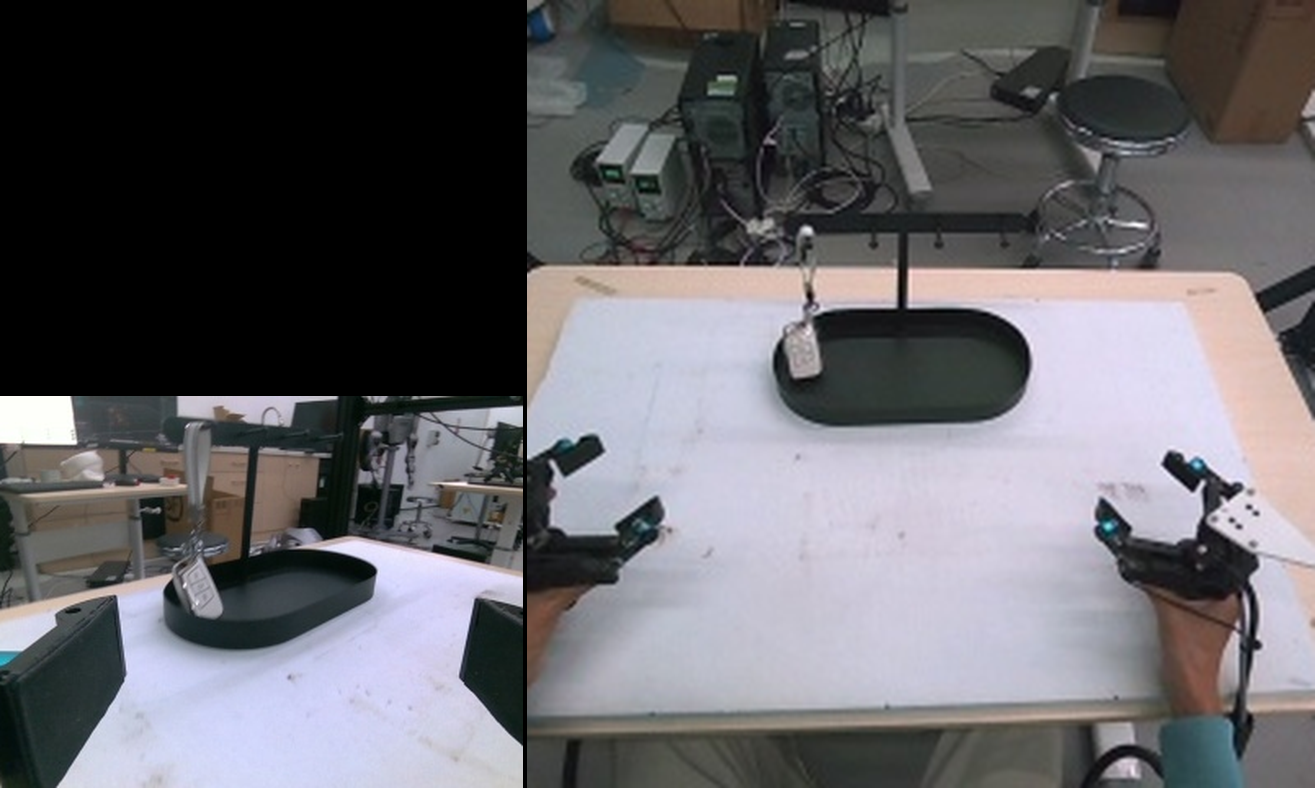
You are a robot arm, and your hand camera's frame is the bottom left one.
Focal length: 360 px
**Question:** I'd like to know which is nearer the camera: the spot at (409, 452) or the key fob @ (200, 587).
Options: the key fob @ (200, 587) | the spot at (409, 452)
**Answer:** the key fob @ (200, 587)

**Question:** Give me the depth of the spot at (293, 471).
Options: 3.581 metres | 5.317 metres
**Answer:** 3.581 metres

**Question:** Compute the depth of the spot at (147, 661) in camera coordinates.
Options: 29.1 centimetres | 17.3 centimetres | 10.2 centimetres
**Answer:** 29.1 centimetres

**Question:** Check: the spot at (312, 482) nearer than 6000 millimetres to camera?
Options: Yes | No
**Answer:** Yes

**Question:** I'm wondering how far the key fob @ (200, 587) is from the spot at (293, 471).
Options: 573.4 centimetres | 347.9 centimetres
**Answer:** 347.9 centimetres

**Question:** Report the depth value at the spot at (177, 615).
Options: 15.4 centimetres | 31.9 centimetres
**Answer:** 31.9 centimetres

